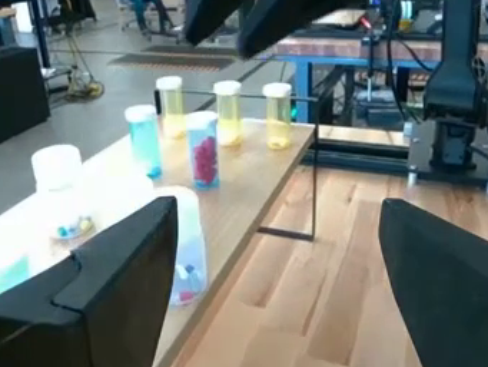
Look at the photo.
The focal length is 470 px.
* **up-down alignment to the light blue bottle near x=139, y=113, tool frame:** 0.060 metres down
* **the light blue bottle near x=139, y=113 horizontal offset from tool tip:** 0.103 metres left
